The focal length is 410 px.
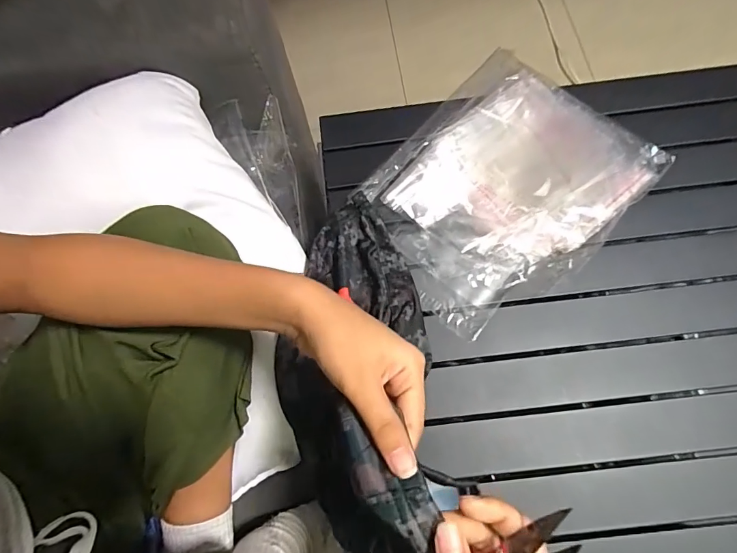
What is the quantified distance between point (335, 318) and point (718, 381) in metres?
0.435

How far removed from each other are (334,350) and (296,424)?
208 millimetres

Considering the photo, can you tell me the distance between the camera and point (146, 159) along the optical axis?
0.416 metres

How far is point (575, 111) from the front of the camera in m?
0.519

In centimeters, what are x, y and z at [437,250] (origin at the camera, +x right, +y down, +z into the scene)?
(8.1, -3.0, 48.1)

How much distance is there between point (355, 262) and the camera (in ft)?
1.592

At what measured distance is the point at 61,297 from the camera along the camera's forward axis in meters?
0.284

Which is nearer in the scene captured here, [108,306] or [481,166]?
[108,306]

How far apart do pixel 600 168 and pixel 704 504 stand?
365 mm

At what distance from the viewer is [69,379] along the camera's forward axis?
14.46 inches

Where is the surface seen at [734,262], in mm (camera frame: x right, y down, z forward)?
(418, -16, 464)

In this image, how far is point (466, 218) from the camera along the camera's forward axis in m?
0.480

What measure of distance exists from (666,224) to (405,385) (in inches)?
16.66

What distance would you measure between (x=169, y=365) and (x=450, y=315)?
0.289 m

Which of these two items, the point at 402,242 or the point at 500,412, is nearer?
the point at 500,412

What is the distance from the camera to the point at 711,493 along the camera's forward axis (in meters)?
0.395

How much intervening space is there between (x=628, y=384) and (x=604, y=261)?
13.6 centimetres

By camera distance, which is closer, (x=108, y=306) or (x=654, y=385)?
(x=108, y=306)

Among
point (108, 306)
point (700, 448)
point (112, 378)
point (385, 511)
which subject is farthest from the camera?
point (700, 448)

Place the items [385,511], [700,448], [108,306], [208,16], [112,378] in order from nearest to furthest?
[385,511] < [108,306] < [112,378] < [700,448] < [208,16]

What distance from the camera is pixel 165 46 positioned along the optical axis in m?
0.453

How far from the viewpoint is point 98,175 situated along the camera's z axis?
417mm

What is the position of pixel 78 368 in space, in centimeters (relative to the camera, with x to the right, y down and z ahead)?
(-26.1, 8.2, 36.5)
